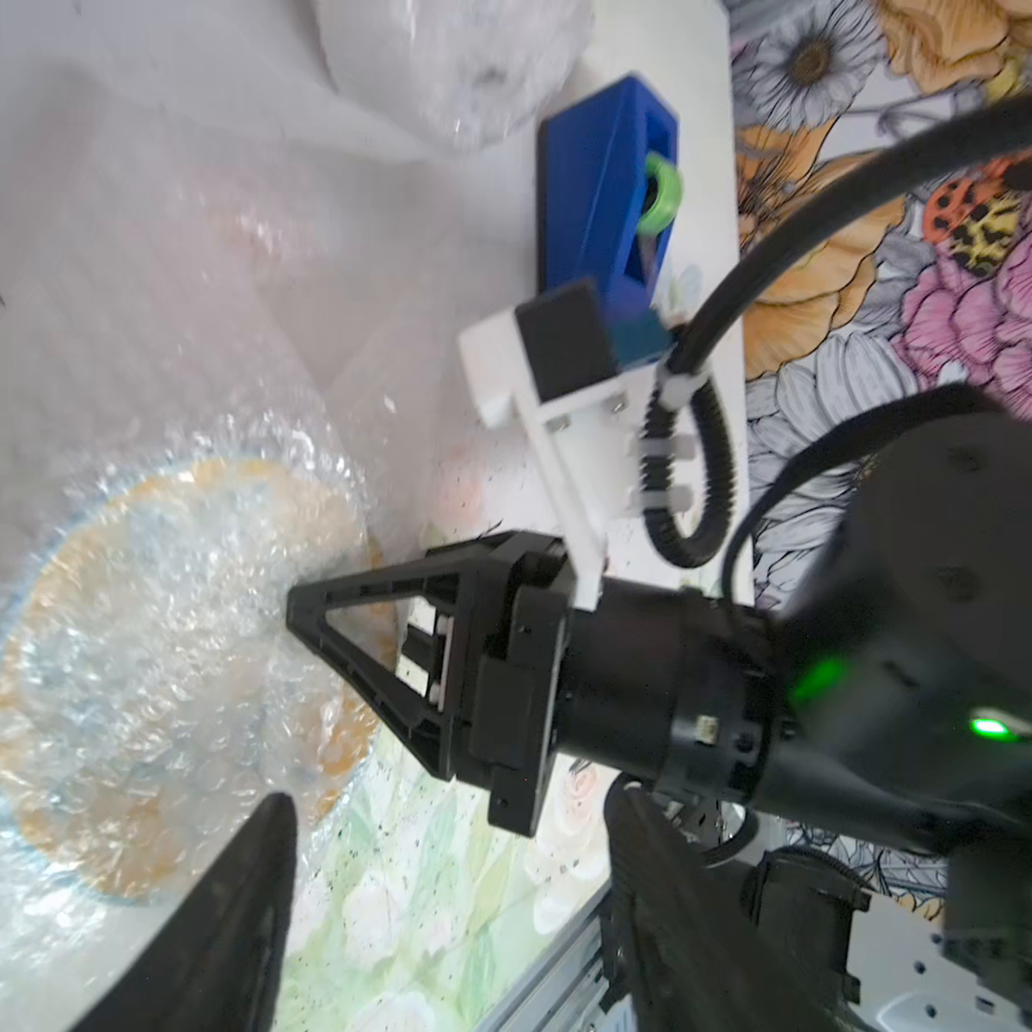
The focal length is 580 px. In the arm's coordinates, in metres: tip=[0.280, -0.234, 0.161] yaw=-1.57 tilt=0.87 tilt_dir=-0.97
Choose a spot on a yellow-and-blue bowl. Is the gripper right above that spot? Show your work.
Yellow-and-blue bowl: pixel (183, 680)
Going straight down, the gripper lands at: (184, 663)
Gap right in the image ≈ 0.000 m
Gap up in the image ≈ -0.006 m
Image right, in the arm's axes = (cos(yaw), sin(yaw)) = (cos(-1.57), sin(-1.57)) = (0.001, -1.000)
Image up, in the arm's axes = (-sin(yaw), cos(yaw)) = (1.000, 0.001)
Move = gap right * image right + gap up * image up = 0.000 * (0.001, -1.000) + (-0.006) * (1.000, 0.001) = (-0.006, 0.000) m
New position = tip + move = (0.280, -0.234) + (-0.006, 0.000) = (0.274, -0.234) m
Length of the move = sqrt((-0.006)^2 + 0.000^2) = 0.006 m
Lined up (within 0.02 m)? 0.006 < 0.02, so yes
